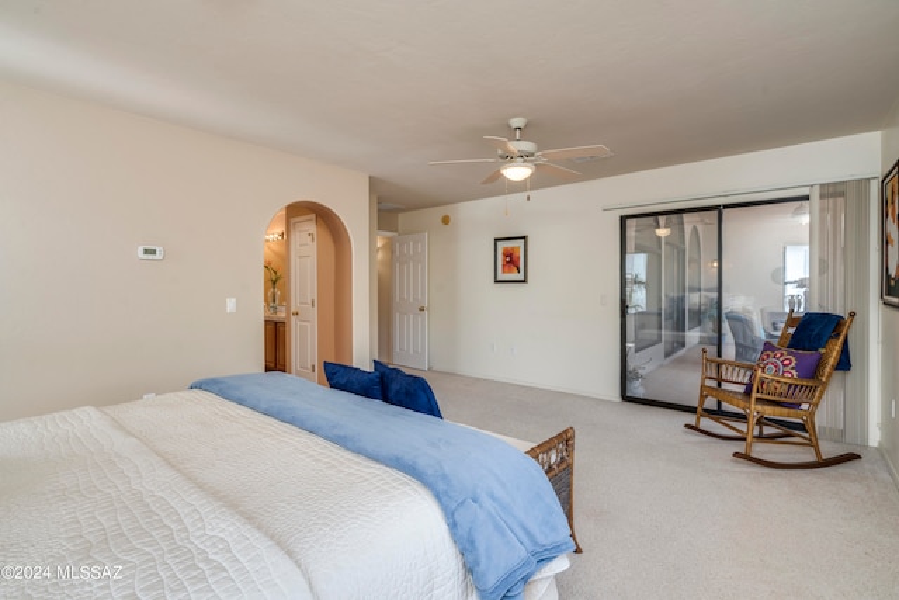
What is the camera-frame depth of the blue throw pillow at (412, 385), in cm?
201.4
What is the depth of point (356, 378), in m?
2.18
